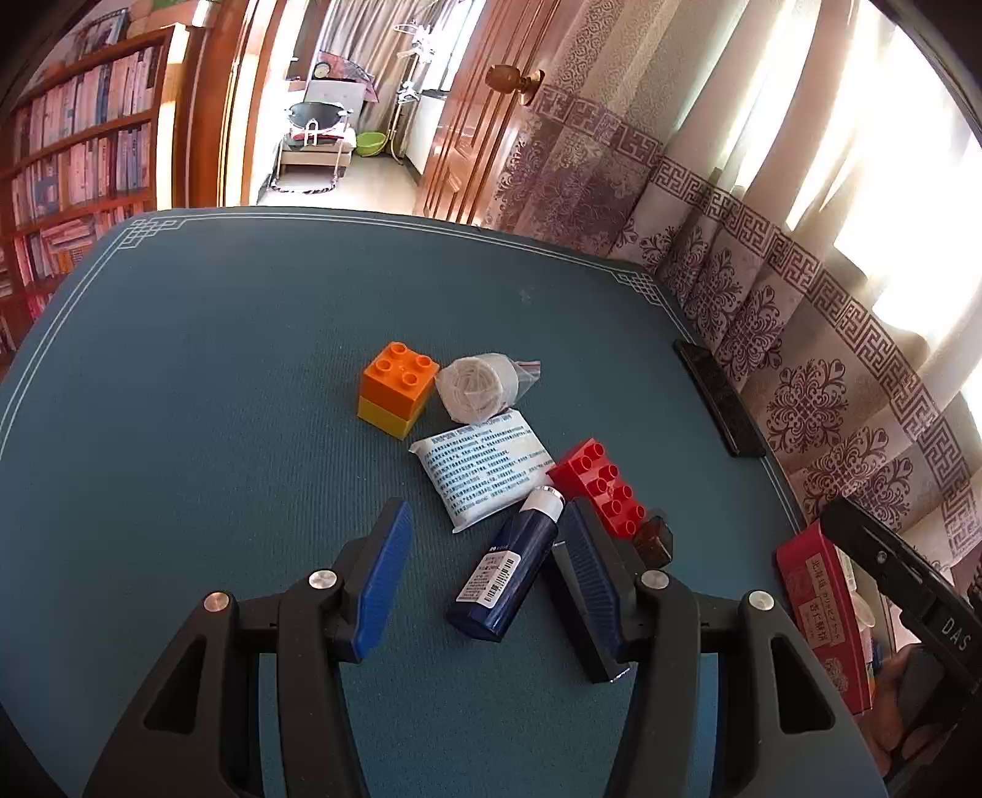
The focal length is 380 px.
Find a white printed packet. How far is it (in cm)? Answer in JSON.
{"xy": [485, 466], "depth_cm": 20.0}
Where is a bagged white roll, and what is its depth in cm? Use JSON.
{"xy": [479, 386], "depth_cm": 21.0}
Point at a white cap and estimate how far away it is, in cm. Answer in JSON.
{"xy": [547, 499], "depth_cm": 19.1}
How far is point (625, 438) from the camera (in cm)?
28.3
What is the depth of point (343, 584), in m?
0.07
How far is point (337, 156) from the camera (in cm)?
238.8
